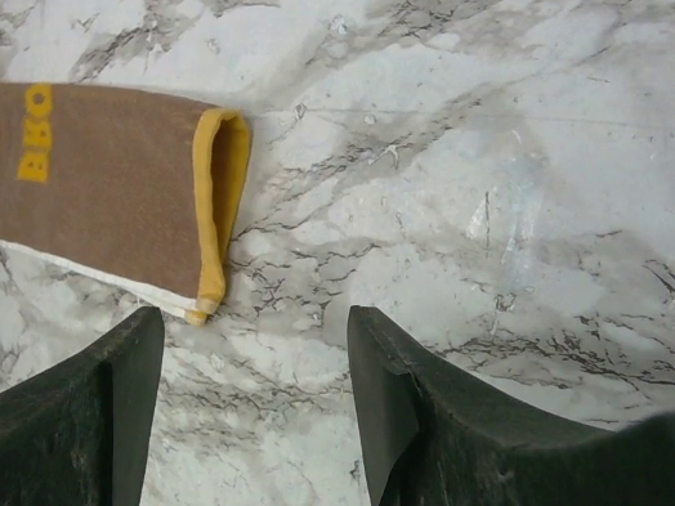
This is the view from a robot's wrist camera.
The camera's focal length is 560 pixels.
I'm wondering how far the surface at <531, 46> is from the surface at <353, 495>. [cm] 21.0 centimeters
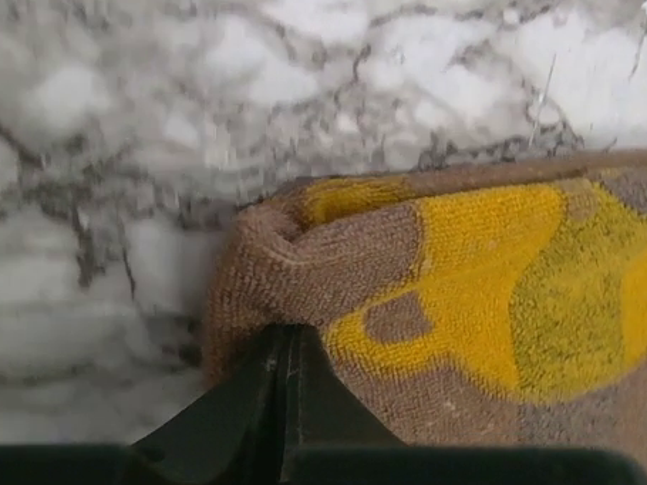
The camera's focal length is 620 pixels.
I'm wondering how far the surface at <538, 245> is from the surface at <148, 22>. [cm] 11.7 centimeters
